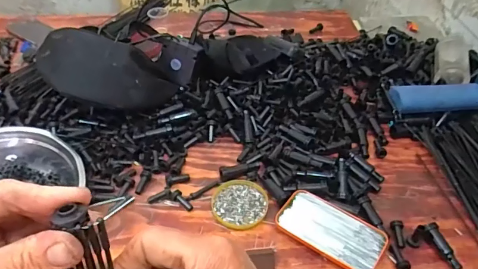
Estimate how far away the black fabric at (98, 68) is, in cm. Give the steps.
Opposite edges: (37, 50), (174, 94)
Actual span ≈ 25.5 cm
Span in pixels = √((174 - 37)² + (94 - 50)²) = 144 px
Focal length ≈ 390 px
Depth = focal length × actual span / span in pixels = 390 × 25.5 / 144 = 69.1 cm
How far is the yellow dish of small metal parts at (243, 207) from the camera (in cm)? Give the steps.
Opposite edges: (210, 204), (268, 204)
Actual span ≈ 8.8 cm
Span in pixels = 268 - 210 = 58 px
Depth = focal length × actual span / span in pixels = 390 × 8.8 / 58 = 59.2 cm
